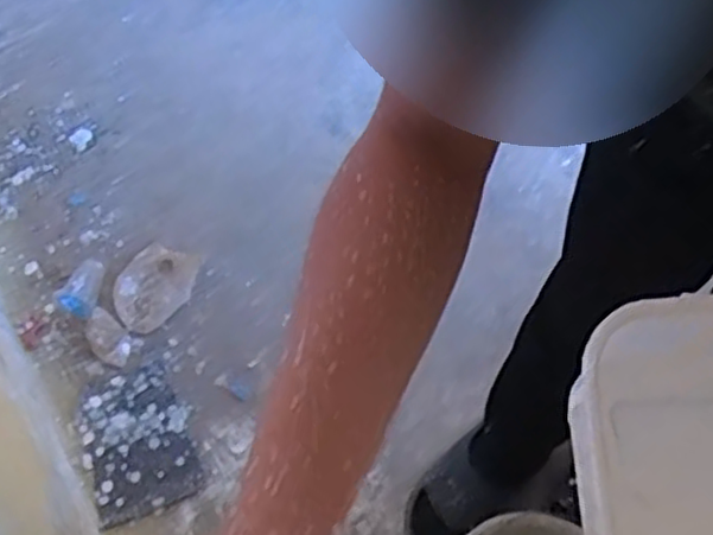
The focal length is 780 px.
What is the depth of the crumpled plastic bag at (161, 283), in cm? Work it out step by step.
Opposite edges: (195, 254), (124, 327)
True span ~ 17.7 cm
Span in the image = sqrt((195 - 124)**2 + (327 - 254)**2) = 102 px
Depth = focal length * true span / span in the image = 780 * 17.7 / 102 = 135.4 cm
